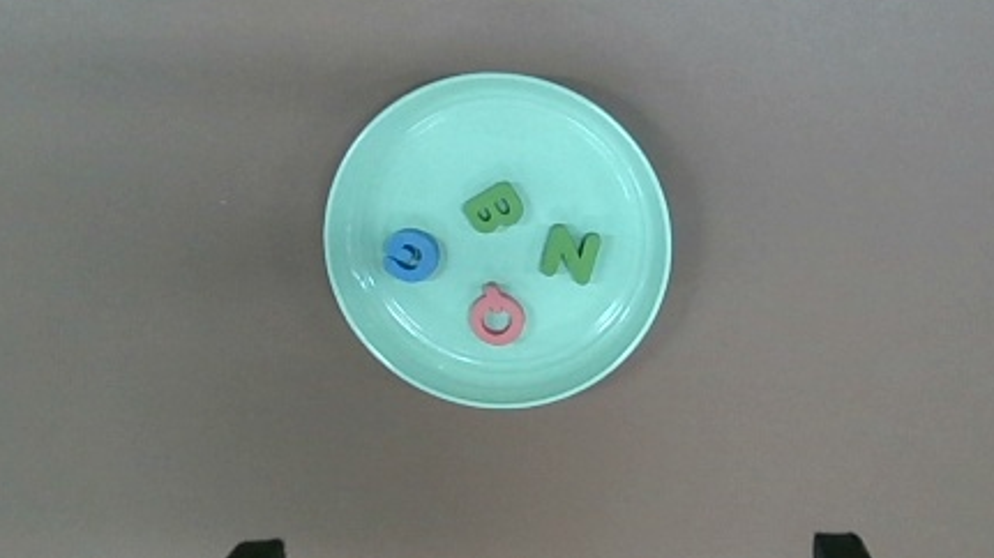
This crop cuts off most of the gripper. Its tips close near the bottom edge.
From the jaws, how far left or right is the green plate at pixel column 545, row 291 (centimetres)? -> Probably 2.4 centimetres to the left.
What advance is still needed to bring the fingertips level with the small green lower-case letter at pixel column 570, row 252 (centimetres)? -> The small green lower-case letter at pixel column 570, row 252: 36.6 centimetres.
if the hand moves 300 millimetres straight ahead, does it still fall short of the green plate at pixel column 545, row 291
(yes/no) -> Yes
